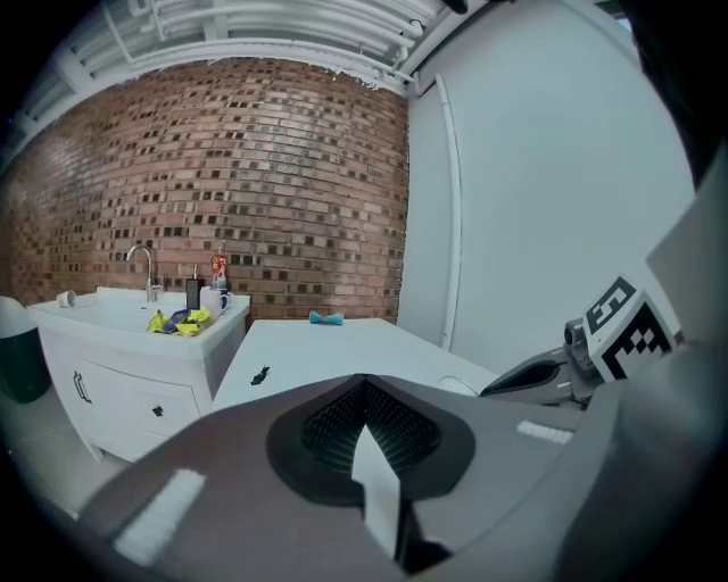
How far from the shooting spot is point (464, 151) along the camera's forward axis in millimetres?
612

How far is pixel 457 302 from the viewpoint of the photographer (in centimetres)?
68.5

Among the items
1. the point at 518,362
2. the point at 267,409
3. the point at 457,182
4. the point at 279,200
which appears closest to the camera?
the point at 267,409

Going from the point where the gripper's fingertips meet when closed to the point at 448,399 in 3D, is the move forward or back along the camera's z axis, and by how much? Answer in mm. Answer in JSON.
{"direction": "back", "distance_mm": 44}

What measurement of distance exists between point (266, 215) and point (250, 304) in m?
0.438

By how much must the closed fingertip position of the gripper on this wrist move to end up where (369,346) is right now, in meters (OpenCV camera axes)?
(0.008, 0.120, 0.411)

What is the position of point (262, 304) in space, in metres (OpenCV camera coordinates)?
(-0.497, 0.064, 0.765)

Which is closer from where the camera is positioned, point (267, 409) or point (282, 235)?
point (267, 409)

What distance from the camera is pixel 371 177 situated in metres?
0.912

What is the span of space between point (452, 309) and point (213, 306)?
0.957 meters

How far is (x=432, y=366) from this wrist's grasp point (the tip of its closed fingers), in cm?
37.7

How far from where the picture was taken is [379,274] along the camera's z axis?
998 mm

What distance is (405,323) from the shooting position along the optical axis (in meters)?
1.005

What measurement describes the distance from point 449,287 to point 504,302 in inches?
9.14

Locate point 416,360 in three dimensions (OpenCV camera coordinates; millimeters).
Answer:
(146, 193, 442)

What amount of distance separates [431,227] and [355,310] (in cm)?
61.4

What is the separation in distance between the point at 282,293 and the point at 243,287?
191mm

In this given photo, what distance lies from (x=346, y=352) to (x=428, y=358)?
0.234 m

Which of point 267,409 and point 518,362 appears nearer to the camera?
point 267,409

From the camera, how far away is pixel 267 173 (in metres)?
0.696

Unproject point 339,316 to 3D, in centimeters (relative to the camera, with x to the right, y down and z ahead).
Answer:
(-10.2, 10.7, 70.5)

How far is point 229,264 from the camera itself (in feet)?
2.241

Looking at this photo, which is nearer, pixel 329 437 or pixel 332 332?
pixel 329 437

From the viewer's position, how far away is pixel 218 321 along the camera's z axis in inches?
16.95

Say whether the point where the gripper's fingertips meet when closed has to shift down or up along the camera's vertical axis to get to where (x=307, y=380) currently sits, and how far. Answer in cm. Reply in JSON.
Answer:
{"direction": "down", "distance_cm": 12.6}

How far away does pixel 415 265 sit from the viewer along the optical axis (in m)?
0.945

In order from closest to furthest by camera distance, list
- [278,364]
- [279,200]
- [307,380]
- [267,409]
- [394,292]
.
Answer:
[267,409] → [307,380] → [278,364] → [279,200] → [394,292]
